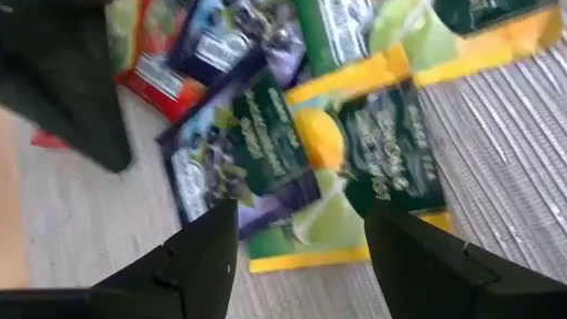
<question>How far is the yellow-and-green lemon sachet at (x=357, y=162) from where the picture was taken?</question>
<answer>11.9 cm</answer>
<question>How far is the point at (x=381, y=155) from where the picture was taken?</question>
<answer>11.6 cm</answer>
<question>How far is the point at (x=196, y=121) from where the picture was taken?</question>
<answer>15.6 cm</answer>
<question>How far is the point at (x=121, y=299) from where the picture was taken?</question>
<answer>3.9 cm</answer>
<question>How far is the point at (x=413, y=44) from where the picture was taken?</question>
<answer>11.4 cm</answer>
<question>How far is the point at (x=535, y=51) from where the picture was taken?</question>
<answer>9.9 cm</answer>
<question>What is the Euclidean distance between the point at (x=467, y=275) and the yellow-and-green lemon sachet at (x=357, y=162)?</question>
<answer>6.0 cm</answer>
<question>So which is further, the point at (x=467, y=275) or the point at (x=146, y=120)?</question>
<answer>The point at (x=146, y=120)</answer>
